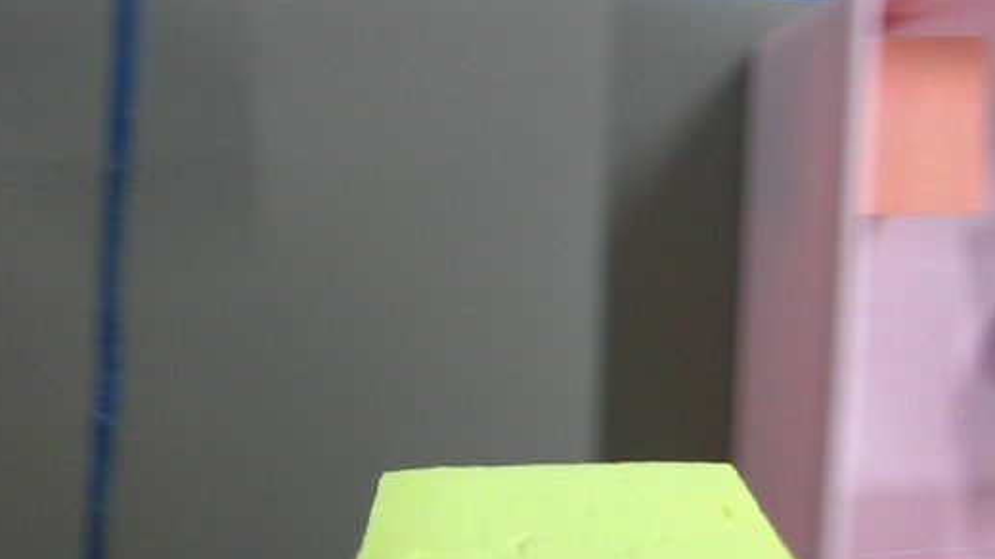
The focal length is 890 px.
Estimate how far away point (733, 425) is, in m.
0.36
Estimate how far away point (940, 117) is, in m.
0.31
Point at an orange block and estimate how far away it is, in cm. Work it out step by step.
Position in the image: (934, 81)
Opposite edges: (926, 213), (933, 37)
Apparent size = √((933 − 926)² + (213 − 37)²) = 176 px
Actual size ≈ 6.1 cm
Depth = focal length × actual size ÷ apparent size = 890 × 6.1 ÷ 176 = 30.8 cm
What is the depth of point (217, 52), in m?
0.33
